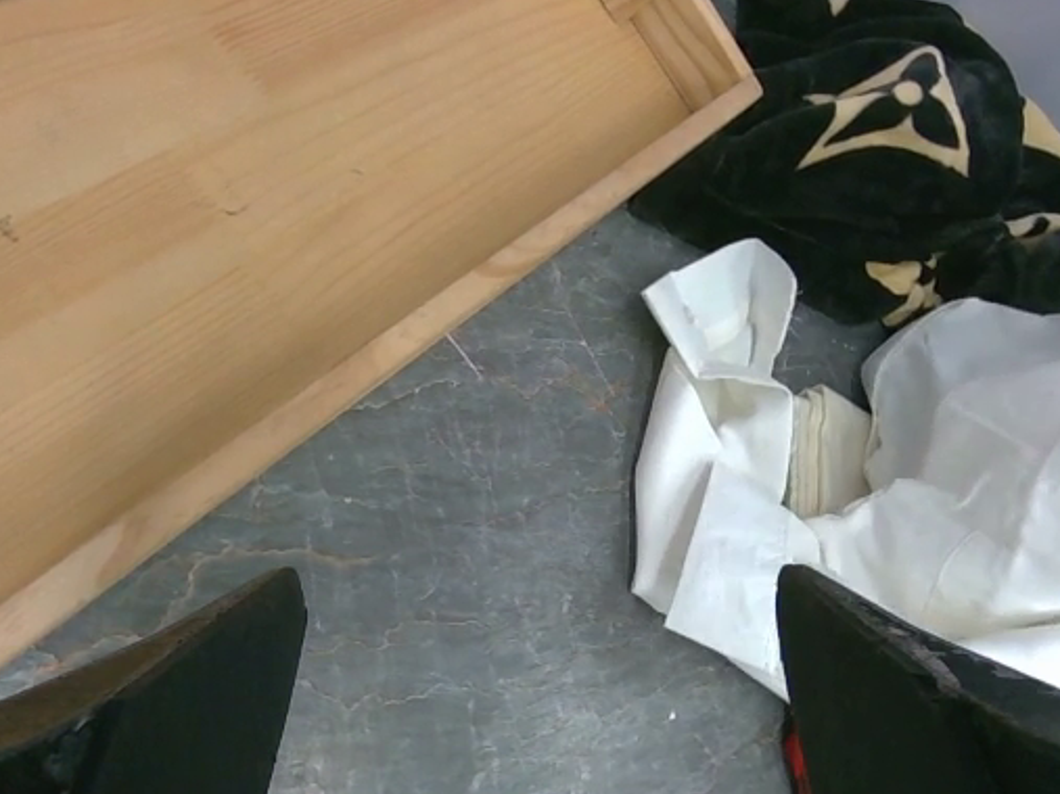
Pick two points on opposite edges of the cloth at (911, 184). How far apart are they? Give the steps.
Physical span ≈ 24.3 cm
Endpoints: (846, 320), (982, 38)
Apparent span = sqrt((982 - 846)^2 + (320 - 38)^2) = 313 px
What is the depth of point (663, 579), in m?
0.446
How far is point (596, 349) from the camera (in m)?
0.488
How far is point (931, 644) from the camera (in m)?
0.103
